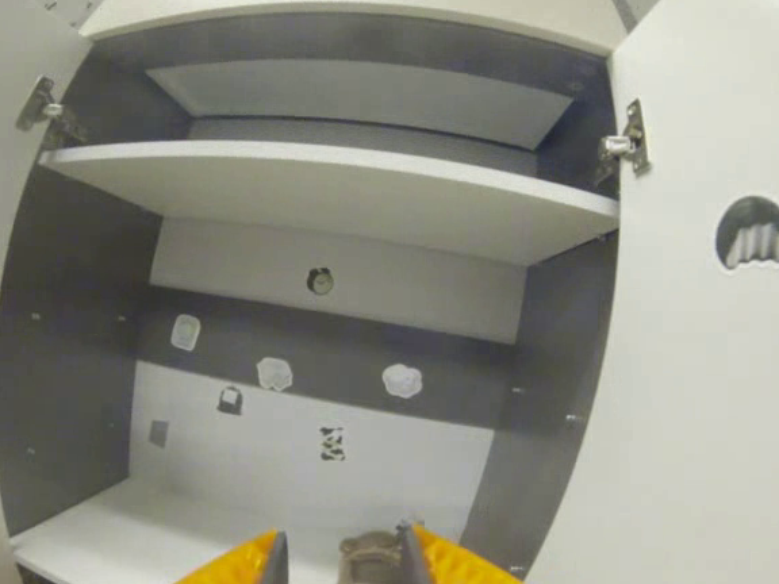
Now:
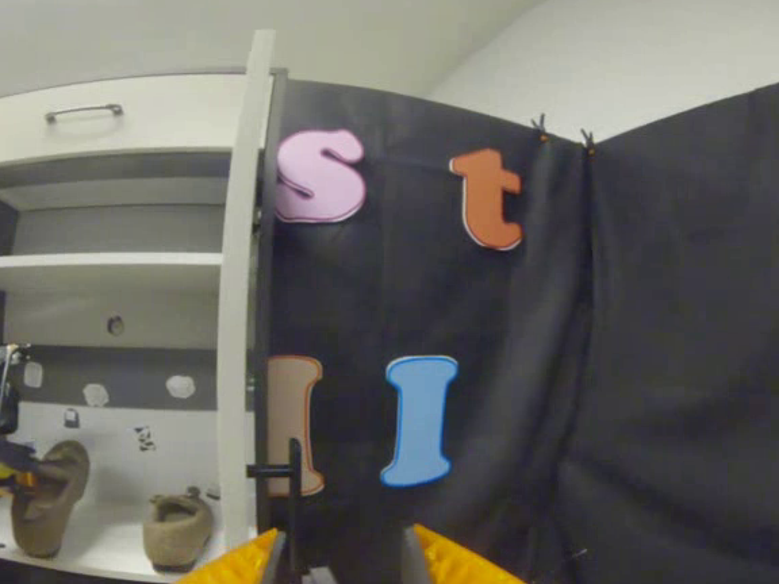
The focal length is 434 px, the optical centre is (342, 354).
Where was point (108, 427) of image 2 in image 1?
[283, 421]
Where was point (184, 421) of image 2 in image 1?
[397, 428]
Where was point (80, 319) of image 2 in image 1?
[269, 265]
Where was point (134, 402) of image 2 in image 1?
[329, 392]
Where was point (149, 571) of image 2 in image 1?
out of view
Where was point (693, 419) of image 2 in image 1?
out of view
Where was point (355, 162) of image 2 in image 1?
hidden
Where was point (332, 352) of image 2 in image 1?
hidden
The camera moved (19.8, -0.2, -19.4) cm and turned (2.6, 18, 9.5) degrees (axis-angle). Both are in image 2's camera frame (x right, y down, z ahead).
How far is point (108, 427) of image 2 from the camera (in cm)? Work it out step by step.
Same point in image 1: (283, 421)
Lens distortion: too large to triangulate
Estimated depth ≈ 69.6 cm
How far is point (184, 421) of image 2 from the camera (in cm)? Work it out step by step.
Same point in image 1: (397, 428)
Lens distortion: too large to triangulate
Estimated depth ≈ 72.6 cm
